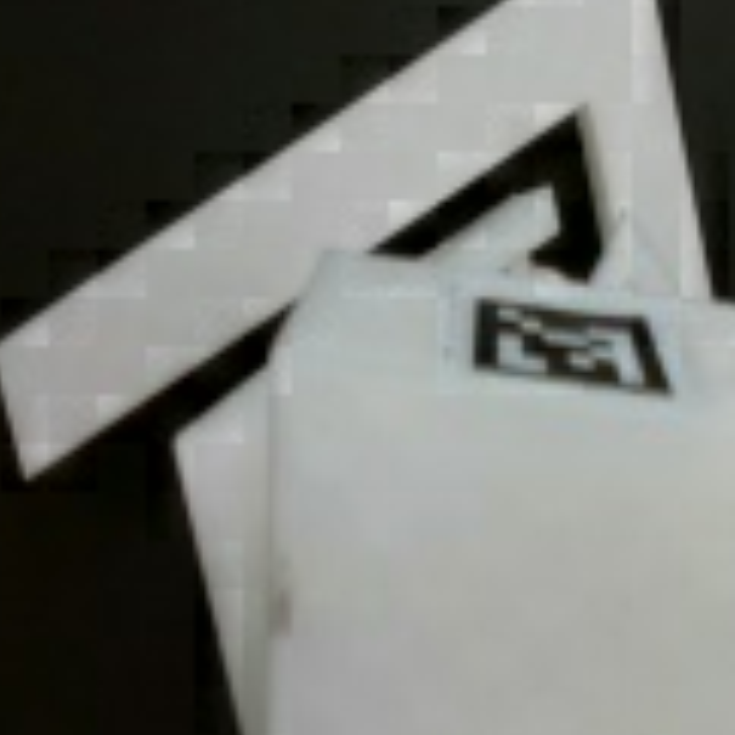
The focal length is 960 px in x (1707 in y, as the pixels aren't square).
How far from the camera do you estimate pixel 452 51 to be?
239 mm

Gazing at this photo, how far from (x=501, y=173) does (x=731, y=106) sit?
0.07 meters

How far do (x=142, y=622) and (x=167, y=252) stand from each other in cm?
6.8

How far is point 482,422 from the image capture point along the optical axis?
0.284 feet

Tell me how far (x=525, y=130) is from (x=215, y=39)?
0.287ft

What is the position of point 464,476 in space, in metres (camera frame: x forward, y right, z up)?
(0.088, 0.009, -0.006)

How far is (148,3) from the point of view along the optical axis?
0.27 meters

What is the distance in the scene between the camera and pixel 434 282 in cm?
11.1

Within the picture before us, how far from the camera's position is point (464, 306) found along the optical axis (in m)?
0.10

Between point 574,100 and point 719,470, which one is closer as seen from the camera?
point 719,470

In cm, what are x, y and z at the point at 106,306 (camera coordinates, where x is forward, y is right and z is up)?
(24.9, -6.4, 0.8)

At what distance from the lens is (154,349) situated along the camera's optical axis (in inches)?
9.77

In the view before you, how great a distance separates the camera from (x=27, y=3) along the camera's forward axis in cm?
27.5

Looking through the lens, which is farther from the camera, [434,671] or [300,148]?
[300,148]

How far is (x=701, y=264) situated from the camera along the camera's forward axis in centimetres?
23.6

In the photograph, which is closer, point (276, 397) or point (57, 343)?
point (276, 397)

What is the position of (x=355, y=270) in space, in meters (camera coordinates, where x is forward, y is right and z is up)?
(0.111, -0.001, 0.006)

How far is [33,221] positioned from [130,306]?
4.6 cm

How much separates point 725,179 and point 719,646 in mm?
190

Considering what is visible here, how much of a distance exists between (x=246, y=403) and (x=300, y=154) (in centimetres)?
10.8

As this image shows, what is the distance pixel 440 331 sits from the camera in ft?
0.32
